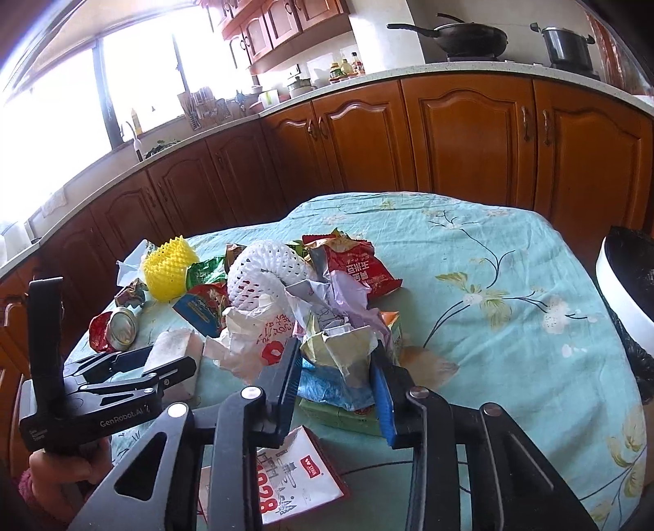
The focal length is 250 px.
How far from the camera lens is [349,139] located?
951 millimetres

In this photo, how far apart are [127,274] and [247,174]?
1140 mm

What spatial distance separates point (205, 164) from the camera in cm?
110.8

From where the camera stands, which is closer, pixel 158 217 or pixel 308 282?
pixel 308 282

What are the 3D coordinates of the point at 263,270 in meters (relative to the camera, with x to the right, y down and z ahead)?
(-0.055, -0.008, 0.196)

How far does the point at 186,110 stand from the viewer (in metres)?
1.162

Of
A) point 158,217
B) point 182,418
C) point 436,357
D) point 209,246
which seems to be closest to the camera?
point 182,418

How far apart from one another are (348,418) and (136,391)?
13.6cm

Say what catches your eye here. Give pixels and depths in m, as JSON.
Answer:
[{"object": "small green carton", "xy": [343, 417], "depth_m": 0.127}]

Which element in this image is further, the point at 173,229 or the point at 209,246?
the point at 173,229

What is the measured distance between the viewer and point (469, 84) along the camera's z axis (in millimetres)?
501

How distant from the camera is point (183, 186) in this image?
1.063 m

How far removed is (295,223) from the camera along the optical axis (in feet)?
1.410

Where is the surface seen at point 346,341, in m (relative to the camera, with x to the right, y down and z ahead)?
(0.006, 0.027, 0.108)

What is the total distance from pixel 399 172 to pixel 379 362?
95.5 centimetres

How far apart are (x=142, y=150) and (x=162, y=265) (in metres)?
1.446

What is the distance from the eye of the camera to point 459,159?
702 mm

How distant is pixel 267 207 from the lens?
1.462m
